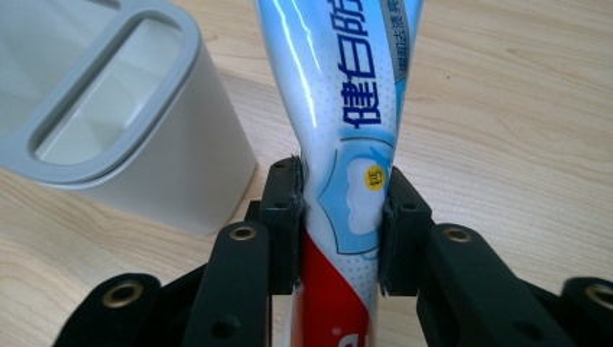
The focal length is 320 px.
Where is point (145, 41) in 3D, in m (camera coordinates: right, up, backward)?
(-0.064, 0.053, -0.124)

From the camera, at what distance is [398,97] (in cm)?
8.1

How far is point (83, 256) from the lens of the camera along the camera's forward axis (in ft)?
0.666

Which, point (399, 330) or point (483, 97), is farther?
point (483, 97)

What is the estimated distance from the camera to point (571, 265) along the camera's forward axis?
0.180 metres

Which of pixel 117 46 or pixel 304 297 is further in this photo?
pixel 117 46

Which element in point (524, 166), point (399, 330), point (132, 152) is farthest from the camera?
point (524, 166)

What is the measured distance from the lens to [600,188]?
194 mm

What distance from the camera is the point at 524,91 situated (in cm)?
22.2

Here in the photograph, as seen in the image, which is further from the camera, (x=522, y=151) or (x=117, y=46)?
(x=522, y=151)

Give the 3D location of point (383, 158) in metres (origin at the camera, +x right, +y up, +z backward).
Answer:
(0.020, 0.004, -0.080)

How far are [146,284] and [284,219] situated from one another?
32 mm

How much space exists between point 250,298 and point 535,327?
0.045 metres

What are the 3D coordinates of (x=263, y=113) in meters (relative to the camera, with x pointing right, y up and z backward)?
(-0.031, 0.044, -0.230)

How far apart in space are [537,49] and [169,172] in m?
0.268

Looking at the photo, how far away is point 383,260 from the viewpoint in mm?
83

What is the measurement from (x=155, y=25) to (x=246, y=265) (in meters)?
0.108

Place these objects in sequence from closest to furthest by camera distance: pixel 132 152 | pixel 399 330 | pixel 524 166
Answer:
1. pixel 132 152
2. pixel 399 330
3. pixel 524 166

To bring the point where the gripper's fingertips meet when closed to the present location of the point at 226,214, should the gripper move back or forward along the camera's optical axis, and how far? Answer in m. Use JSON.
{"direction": "forward", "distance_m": 0.081}

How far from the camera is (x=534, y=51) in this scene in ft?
0.763

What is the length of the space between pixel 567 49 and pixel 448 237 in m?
0.250

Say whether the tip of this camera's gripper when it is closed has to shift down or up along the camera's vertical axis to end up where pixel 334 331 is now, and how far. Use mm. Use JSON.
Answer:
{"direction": "down", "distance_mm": 35}

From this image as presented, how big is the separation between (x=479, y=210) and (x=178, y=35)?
0.190 meters

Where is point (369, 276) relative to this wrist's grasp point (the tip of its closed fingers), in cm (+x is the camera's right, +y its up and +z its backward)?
(0.8, -2.1, 3.0)

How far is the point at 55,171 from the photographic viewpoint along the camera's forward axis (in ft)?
0.308

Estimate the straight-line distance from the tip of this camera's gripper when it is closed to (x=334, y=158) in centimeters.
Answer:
3.6

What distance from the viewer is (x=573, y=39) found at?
23.4cm
